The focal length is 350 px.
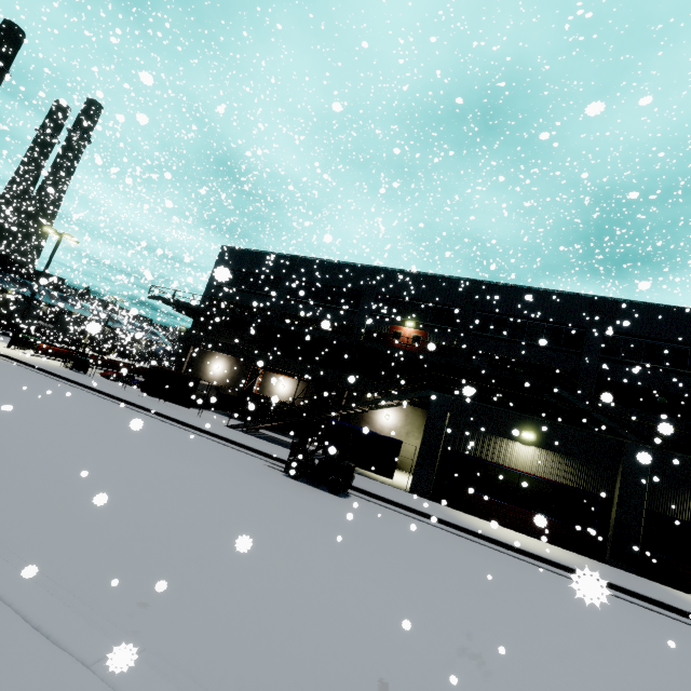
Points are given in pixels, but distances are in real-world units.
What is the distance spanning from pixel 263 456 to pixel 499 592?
10.4 m

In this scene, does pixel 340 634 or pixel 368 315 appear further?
pixel 368 315

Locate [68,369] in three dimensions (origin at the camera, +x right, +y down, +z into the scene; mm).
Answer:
(-19738, 1731, 24625)

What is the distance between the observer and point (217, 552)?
629 cm

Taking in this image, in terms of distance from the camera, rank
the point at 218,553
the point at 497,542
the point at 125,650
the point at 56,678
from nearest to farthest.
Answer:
1. the point at 125,650
2. the point at 56,678
3. the point at 218,553
4. the point at 497,542

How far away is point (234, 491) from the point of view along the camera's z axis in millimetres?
9891

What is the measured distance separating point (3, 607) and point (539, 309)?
27698 millimetres

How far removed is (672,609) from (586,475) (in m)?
4.94

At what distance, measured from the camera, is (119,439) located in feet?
38.4

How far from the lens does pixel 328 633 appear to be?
4.96m

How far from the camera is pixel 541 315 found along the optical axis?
24.4m

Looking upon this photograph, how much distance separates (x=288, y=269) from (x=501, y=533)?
25668 millimetres

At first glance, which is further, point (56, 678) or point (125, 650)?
point (56, 678)

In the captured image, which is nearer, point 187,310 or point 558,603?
point 558,603

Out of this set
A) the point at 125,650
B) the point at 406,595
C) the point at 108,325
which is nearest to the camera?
the point at 125,650

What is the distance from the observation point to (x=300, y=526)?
875 cm

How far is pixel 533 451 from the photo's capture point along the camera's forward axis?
15531 millimetres

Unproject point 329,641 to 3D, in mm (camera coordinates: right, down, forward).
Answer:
(-217, 4111, 4793)

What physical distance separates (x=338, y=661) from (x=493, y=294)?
83.0 ft

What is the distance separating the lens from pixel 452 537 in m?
11.9

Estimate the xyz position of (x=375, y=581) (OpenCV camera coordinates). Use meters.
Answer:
(0.60, 4.77, 6.98)

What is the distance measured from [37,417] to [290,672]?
1227cm

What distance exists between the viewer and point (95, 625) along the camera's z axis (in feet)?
12.5
